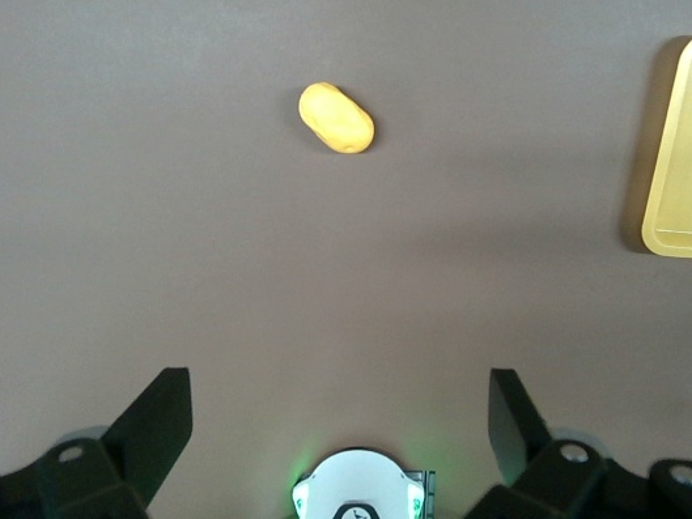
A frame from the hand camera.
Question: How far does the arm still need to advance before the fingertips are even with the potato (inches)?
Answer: 15.2 inches

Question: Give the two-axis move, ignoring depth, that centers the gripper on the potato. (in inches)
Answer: 1.1 inches left and 4.9 inches up

